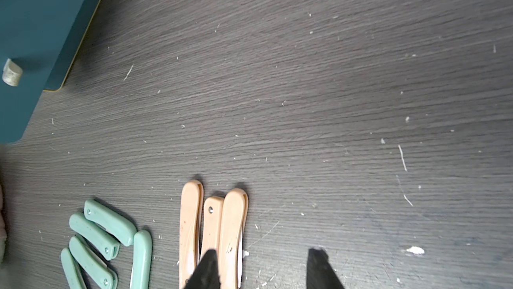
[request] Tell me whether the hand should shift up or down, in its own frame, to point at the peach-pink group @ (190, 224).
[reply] Down
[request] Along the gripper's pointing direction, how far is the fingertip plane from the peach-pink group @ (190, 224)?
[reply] Approx. 12.1 cm
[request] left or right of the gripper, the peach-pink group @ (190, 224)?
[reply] Left
